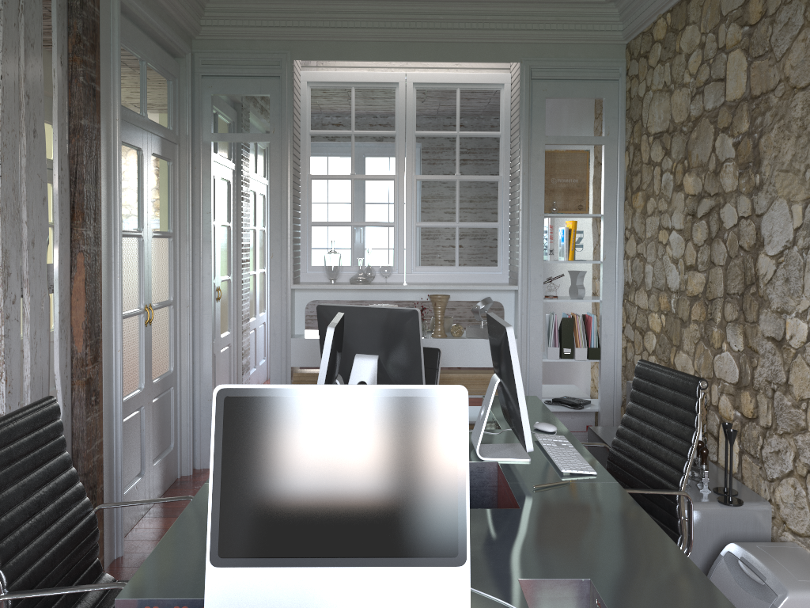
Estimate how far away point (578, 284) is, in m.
4.699
